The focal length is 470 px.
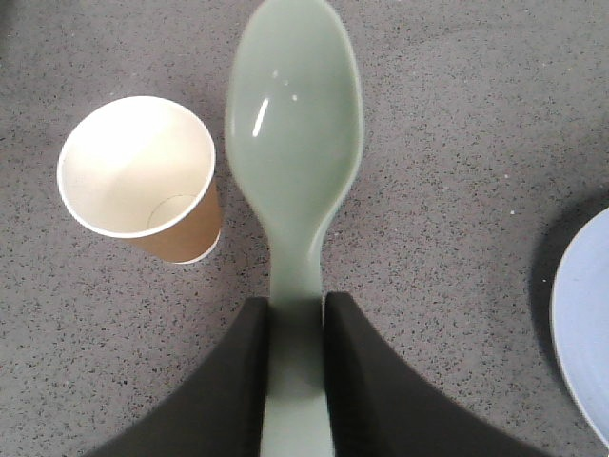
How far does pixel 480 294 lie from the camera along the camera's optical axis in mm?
373

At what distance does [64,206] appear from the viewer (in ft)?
1.306

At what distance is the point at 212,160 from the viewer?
0.268 metres

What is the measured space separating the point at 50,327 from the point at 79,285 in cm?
3.7

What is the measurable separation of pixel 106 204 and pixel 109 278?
9.4 cm

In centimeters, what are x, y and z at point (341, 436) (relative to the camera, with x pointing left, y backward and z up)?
(-0.9, -9.3, -4.5)

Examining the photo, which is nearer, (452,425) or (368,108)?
(452,425)

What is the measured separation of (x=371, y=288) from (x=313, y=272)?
266mm

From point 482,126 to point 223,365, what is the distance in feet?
1.325

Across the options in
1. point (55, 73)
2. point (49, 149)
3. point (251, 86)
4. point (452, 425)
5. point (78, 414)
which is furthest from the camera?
point (55, 73)

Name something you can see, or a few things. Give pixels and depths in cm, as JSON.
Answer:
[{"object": "spoon", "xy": [294, 142], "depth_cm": 13.6}]

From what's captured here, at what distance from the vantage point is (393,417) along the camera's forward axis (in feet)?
0.219

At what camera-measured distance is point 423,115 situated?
0.431m

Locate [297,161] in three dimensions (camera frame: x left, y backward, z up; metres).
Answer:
(-0.001, -0.135, 0.013)

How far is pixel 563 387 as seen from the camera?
349mm

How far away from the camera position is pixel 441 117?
0.431 metres

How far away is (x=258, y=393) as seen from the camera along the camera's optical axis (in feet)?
0.288

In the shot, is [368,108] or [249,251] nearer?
[249,251]
